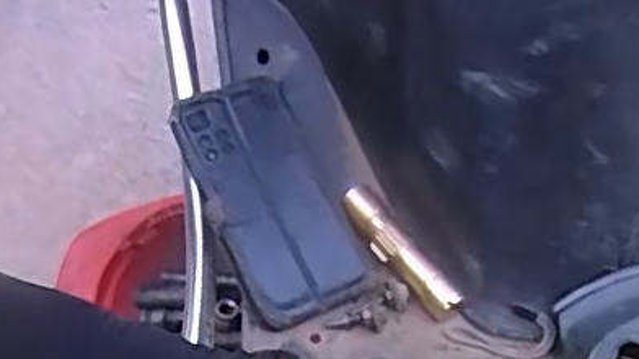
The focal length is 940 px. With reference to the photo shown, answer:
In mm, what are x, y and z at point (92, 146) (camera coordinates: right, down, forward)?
(-289, -43, 1188)

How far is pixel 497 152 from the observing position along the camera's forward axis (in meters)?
0.56

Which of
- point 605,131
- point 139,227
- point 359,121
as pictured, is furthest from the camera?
point 139,227

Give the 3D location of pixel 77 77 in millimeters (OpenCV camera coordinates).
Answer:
(-336, -142, 1296)

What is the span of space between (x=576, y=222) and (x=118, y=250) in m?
0.46

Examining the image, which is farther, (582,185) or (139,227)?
(139,227)

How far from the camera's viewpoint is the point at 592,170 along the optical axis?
564 mm

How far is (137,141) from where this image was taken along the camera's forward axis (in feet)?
3.84

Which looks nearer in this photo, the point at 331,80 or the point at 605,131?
the point at 605,131

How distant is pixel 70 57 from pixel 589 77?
37.13 inches

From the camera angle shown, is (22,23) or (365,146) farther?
(22,23)

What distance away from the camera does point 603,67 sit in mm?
539

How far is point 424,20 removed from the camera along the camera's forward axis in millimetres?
545

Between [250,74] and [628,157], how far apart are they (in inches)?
9.89

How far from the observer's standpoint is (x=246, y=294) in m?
0.58

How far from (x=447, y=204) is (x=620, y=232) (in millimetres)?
104

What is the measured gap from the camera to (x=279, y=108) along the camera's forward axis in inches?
24.79

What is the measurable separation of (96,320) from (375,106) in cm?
24.8

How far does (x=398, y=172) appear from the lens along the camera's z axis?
62.0 centimetres

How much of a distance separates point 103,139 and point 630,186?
774mm

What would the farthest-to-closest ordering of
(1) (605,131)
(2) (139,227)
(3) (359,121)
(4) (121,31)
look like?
(4) (121,31) > (2) (139,227) > (3) (359,121) > (1) (605,131)

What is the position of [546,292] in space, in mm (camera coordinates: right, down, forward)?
(138, 69, 582)

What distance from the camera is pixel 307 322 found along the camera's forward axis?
23.36 inches
